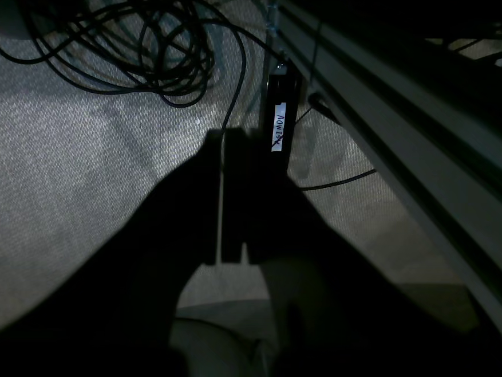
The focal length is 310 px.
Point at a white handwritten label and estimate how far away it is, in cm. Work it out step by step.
Pixel: (278, 125)
Endpoints: (276, 151), (281, 103)
Span in the image = √((281 − 276)² + (151 − 103)²) = 48 px
Real span ≈ 9.8 cm
Distance from the camera = focal length × real span ÷ span in the image = 310 × 9.8 ÷ 48 = 63.3 cm
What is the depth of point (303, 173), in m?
0.757
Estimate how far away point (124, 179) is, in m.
0.704
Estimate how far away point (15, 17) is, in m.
0.486
